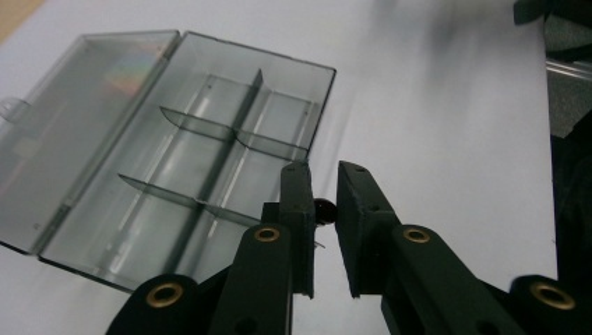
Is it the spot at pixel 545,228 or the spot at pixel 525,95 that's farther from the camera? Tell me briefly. My answer is the spot at pixel 525,95.
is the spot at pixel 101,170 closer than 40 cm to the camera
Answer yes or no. yes
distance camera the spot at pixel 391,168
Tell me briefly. Looks like 24.2 cm.
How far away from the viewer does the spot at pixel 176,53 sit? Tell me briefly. About 23.2 cm.
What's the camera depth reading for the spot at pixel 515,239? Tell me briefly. That's 21.9 cm.
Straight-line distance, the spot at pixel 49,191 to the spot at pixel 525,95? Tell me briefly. approx 40.8 cm
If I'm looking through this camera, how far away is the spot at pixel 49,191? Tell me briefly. 22.4 cm.
